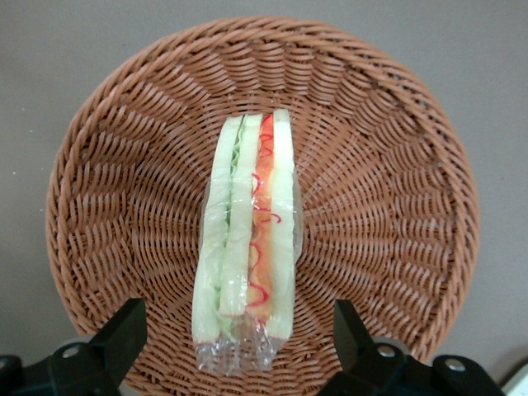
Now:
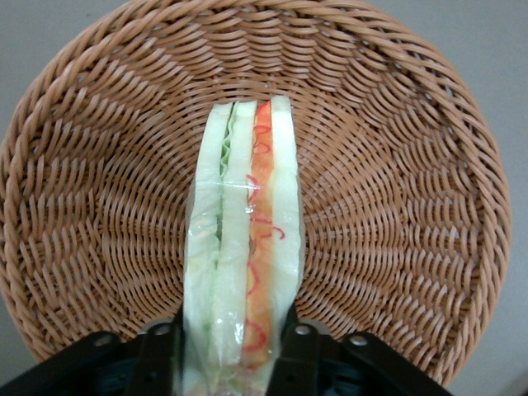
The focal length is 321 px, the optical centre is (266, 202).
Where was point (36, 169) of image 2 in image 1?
[83, 172]
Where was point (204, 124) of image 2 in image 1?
[219, 133]
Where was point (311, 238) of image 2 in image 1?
[311, 230]
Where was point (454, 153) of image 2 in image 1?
[430, 156]
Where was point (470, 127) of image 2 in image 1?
[442, 134]
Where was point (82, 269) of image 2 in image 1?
[115, 258]
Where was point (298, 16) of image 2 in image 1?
[297, 46]
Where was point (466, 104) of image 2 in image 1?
[437, 115]
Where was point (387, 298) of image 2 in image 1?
[380, 283]
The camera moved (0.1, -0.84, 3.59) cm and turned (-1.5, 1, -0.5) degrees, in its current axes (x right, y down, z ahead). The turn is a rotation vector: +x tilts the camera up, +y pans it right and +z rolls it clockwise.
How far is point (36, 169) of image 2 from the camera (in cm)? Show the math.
Same point in image 1: (83, 172)
Lens distortion: small
With the camera's turn undone = (83, 172) rotated by (1.5, -1, 0.5) degrees = (75, 162)
Parallax in x = 75 − 36 = 39 px
Pixels from centre = 75 − 266 = -191 px
Depth = (focal length × move right − pixels from centre × move ahead) ÷ parallax = (321 × 0.1 − (-191) × 3.59) ÷ 39 = (32.1 − (-685.69)) ÷ 39 = 717.79 ÷ 39 = 18.4 cm
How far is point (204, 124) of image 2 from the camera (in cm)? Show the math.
Same point in image 1: (219, 133)
Lens distortion: small
With the camera's turn undone = (219, 133) rotated by (1.5, -1, 0.5) degrees = (214, 124)
Parallax in x = 214 − 204 = 10 px
Pixels from centre = 214 − 266 = -52 px
Depth = (focal length × move right − pixels from centre × move ahead) ÷ parallax = (321 × 0.1 − (-52) × 3.59) ÷ 10 = (32.1 − (-186.68)) ÷ 10 = 218.78 ÷ 10 = 21.9 cm
